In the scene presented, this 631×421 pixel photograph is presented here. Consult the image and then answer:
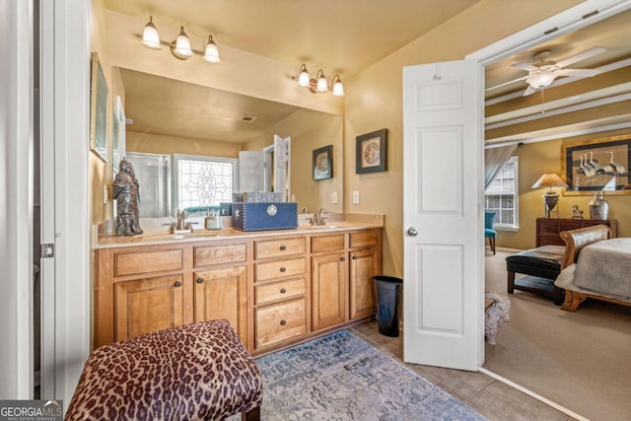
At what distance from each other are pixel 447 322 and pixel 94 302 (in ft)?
6.81

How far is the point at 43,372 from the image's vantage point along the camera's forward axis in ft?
3.81

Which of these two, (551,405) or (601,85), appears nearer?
(551,405)

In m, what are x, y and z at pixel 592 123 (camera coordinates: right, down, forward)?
(4.39, -1.38, 4.33)

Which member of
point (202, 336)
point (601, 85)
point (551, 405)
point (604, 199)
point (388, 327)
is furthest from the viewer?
point (604, 199)

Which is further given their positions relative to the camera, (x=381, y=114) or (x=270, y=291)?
(x=381, y=114)

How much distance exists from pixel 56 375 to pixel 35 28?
150cm

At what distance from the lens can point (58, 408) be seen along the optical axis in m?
0.89

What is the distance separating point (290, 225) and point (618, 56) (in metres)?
3.89

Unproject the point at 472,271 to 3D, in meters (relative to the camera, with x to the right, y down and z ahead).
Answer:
(1.03, 0.40, 1.78)

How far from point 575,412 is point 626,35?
318cm

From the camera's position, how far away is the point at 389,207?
8.15 ft

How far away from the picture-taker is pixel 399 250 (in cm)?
241

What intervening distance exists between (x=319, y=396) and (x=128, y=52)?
255 centimetres

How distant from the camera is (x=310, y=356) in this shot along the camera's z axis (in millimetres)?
1949

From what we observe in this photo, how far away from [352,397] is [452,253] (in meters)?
1.08

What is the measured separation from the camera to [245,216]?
1.98 metres

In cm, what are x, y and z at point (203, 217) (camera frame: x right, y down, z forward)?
(-90, 6, 218)

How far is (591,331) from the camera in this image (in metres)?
2.30

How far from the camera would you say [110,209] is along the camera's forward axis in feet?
6.27

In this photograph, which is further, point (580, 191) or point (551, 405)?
point (580, 191)

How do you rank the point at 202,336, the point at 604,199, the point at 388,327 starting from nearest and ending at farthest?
the point at 202,336, the point at 388,327, the point at 604,199

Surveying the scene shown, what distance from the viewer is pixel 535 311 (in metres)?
2.77
